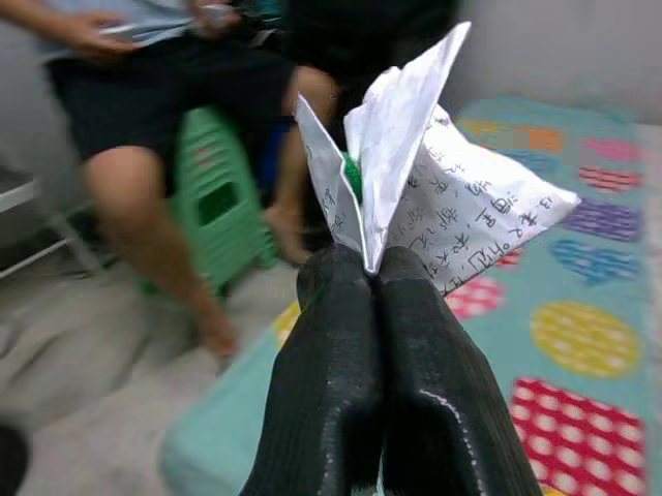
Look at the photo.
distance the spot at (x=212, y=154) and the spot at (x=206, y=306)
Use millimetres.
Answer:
361 mm
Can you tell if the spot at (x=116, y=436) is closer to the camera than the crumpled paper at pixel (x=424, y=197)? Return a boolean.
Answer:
false
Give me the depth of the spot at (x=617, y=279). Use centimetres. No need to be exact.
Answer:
62 cm
